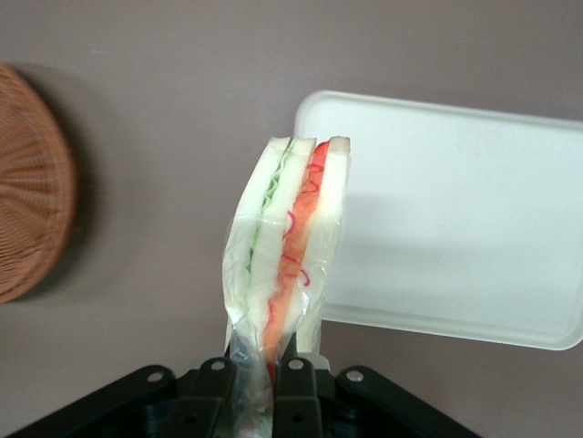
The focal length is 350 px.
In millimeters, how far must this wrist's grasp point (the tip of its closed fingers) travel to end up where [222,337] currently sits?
313

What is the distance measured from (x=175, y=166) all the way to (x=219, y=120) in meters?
0.075

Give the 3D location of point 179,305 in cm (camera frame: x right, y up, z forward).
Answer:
(-14.5, -10.3, 44.7)

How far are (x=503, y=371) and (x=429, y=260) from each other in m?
0.175

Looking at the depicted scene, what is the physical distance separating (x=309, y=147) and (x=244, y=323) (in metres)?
0.098

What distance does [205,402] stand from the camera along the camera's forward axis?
0.091 metres

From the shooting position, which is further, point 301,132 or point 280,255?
point 301,132

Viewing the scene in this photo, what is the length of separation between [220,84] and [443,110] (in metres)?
0.251

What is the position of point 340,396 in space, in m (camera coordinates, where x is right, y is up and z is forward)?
(0.014, -0.052, 0.106)

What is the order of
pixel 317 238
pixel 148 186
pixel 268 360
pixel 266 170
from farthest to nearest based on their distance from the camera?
1. pixel 148 186
2. pixel 266 170
3. pixel 317 238
4. pixel 268 360

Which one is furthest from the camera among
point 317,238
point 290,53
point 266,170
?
point 290,53

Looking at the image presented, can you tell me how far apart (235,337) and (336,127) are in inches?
12.33

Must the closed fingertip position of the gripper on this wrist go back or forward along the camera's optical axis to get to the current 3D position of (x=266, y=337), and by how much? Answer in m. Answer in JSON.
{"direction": "back", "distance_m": 0.032}

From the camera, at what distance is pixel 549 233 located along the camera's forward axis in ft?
1.334

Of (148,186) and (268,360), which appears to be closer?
(268,360)

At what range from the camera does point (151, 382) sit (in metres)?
0.105

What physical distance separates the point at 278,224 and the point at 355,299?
30.7 centimetres

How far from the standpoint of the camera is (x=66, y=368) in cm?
47.0

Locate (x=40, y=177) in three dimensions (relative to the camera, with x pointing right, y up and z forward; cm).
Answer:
(-29.7, 5.4, 41.1)

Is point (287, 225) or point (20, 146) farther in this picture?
point (20, 146)

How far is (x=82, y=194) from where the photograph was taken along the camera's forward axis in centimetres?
42.7

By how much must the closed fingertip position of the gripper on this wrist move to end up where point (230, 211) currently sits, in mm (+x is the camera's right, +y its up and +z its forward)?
(-64, 67, 260)

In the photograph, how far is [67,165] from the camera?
1.220 ft

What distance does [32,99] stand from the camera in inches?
14.14

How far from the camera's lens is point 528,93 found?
15.12 inches

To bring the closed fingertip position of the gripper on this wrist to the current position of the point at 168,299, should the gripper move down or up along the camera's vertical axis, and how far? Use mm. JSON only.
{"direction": "down", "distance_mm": 44}

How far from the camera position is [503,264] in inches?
16.35
